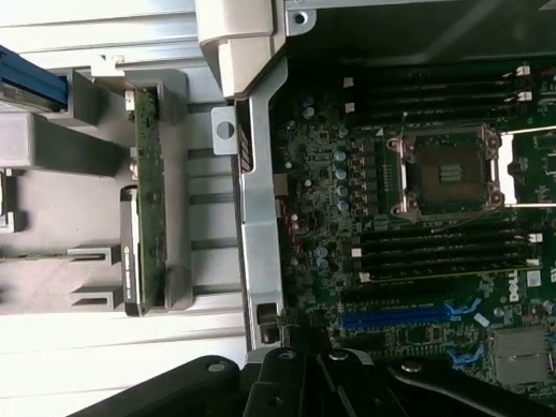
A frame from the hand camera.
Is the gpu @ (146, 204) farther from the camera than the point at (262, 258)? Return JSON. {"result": true}
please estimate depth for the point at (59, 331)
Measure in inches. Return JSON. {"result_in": 14.8}
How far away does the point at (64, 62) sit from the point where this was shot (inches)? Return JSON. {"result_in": 14.4}
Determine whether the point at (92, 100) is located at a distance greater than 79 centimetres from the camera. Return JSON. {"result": false}
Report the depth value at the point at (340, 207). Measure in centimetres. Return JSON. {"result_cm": 34.4}
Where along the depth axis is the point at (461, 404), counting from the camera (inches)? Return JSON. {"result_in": 3.5}
